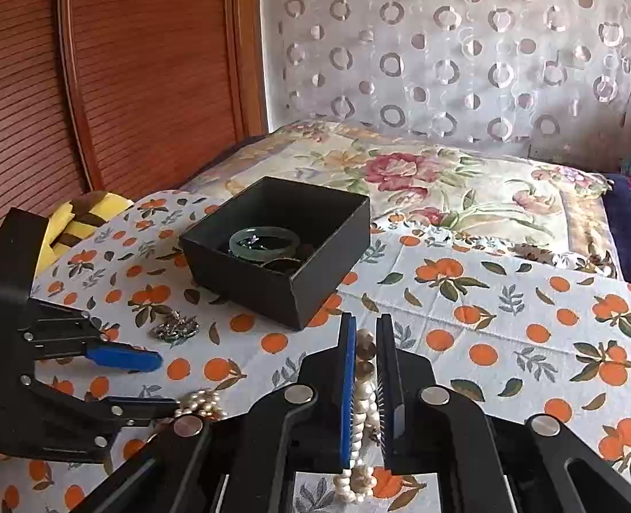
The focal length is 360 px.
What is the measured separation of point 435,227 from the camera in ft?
2.785

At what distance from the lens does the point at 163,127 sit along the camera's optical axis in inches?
41.31

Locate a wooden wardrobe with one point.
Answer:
(80, 51)

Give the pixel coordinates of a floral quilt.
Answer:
(426,178)

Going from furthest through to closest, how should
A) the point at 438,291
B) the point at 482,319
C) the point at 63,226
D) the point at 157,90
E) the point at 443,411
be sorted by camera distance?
the point at 157,90 → the point at 63,226 → the point at 438,291 → the point at 482,319 → the point at 443,411

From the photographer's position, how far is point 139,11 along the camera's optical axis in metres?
0.787

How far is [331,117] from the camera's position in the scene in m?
2.182

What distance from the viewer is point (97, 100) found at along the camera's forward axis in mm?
785

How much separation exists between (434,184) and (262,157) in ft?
1.920

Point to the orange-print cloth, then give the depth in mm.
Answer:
(512,328), 244 mm

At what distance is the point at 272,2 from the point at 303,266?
2335 millimetres

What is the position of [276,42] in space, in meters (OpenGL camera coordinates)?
(-0.304, 1.400, -2.036)

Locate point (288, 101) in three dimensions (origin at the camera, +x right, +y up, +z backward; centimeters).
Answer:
(-20.3, 104.5, -224.8)

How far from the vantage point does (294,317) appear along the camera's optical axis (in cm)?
26.3

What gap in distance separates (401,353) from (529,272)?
0.850 feet

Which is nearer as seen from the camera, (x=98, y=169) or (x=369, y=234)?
(x=369, y=234)

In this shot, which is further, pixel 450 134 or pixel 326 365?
pixel 450 134

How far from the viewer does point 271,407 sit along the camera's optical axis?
7.7 cm

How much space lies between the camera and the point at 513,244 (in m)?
0.754

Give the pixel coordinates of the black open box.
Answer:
(279, 241)

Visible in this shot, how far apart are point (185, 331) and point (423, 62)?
6.498ft
